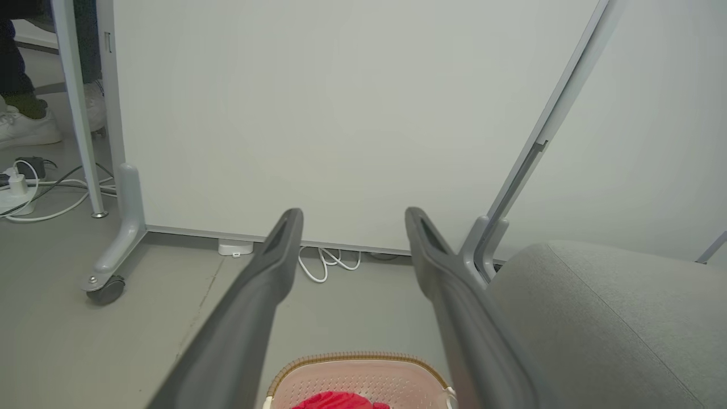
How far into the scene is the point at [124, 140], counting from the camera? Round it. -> ~57 cm
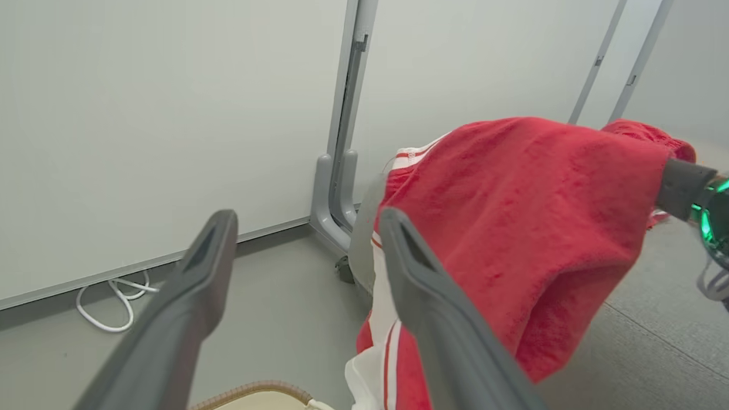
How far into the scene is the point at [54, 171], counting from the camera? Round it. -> ~50 cm
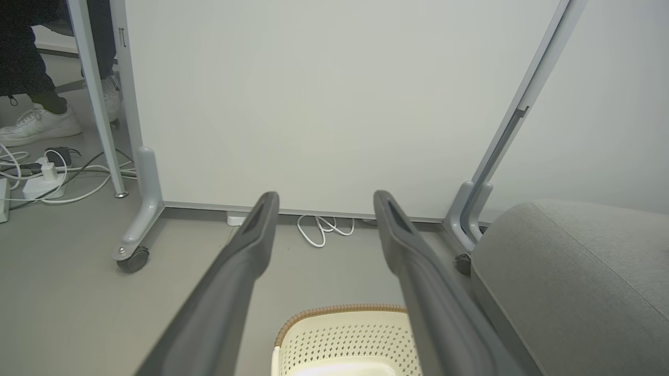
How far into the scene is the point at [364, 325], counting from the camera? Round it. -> ~48 cm
